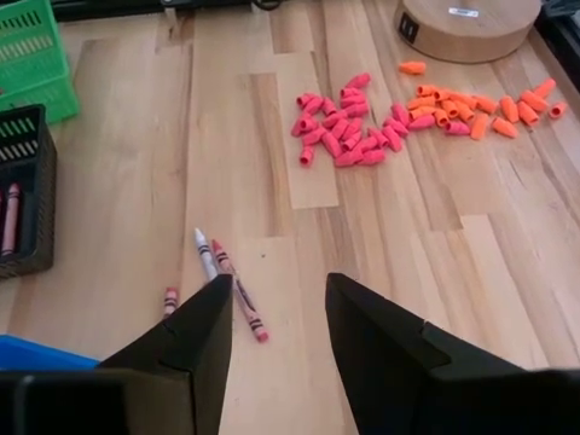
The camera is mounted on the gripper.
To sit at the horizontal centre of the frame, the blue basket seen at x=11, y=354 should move right.
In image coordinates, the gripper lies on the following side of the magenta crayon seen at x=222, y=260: right.
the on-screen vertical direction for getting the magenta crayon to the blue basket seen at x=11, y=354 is down
